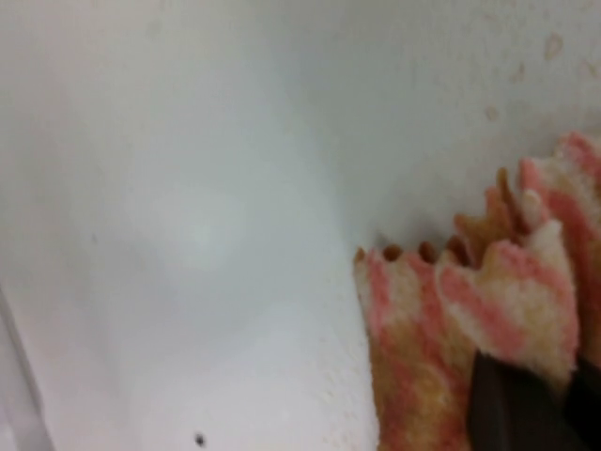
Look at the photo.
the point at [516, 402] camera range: 0.091 metres.
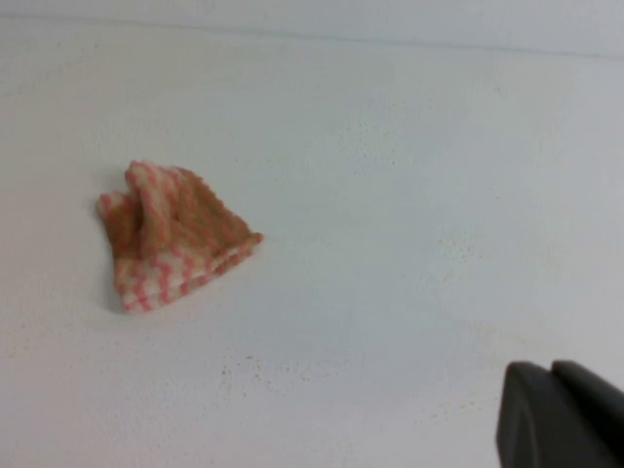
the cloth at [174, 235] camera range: 0.411 metres.
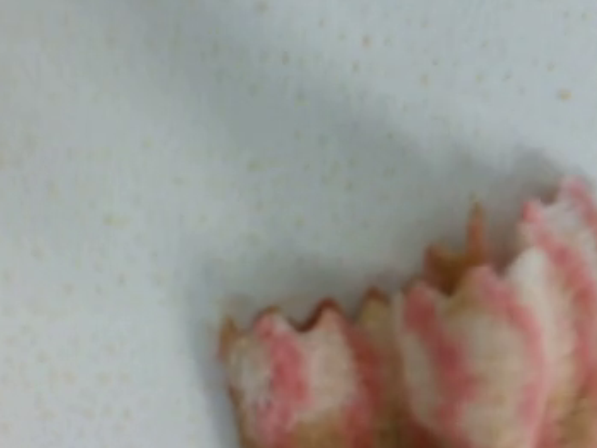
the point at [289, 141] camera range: 0.233 metres.
